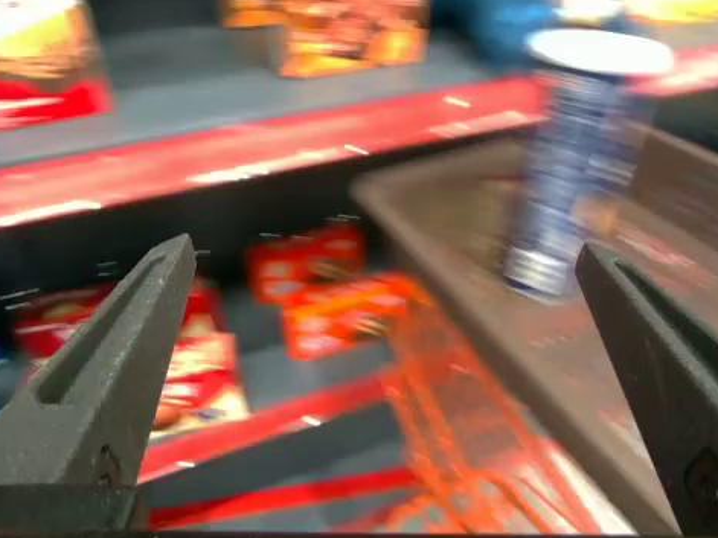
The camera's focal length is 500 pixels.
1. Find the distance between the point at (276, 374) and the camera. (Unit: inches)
roughly 26.4 inches
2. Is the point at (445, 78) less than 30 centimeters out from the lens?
no
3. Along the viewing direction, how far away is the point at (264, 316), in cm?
roughly 71.9 centimeters
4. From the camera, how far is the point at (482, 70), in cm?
roughly 45.0 centimeters
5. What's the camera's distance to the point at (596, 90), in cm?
roughly 31.0 centimeters
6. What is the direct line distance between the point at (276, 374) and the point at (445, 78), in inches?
roughly 16.8 inches
